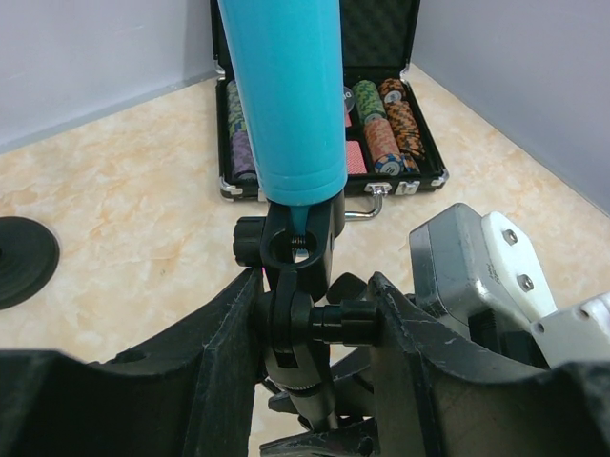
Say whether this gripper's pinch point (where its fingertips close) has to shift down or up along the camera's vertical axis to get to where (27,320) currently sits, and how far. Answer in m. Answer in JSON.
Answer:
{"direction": "down", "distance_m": 0.074}

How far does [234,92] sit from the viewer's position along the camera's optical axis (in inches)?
22.55

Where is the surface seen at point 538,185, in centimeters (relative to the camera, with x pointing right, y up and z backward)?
(35.1, 6.5, -60.7)

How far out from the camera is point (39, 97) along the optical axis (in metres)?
0.55

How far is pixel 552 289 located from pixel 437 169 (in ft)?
0.69

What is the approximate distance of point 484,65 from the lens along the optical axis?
0.70m

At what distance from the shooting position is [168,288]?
1.493 ft

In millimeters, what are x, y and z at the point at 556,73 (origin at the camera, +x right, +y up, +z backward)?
(382, 235, -612)

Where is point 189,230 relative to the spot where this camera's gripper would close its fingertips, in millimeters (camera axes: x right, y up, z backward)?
(-142, 16, -349)

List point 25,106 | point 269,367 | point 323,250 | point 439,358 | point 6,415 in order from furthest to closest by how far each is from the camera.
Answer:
1. point 25,106
2. point 323,250
3. point 269,367
4. point 439,358
5. point 6,415

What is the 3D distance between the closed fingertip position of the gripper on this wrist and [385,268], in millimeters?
363

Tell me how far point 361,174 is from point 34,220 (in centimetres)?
39.4

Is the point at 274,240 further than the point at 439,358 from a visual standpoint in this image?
Yes

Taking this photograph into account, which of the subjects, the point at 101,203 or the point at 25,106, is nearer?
the point at 101,203

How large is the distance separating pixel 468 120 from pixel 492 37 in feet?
0.46

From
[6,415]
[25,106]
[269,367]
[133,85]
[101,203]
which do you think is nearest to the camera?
[6,415]

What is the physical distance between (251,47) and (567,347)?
115 mm

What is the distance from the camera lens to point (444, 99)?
693 millimetres

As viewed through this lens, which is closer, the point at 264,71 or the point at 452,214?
the point at 264,71

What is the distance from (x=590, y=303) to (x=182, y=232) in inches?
17.82

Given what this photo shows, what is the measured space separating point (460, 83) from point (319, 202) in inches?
28.29

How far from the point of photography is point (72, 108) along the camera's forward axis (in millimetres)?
583

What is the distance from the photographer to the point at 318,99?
0.12 meters

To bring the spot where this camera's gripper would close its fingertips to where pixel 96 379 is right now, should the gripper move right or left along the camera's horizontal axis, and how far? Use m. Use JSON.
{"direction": "left", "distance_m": 0.019}

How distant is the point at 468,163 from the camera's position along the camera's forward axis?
2.019 ft

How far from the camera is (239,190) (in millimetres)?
498

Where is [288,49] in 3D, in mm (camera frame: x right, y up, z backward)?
(-4, 46, -107)
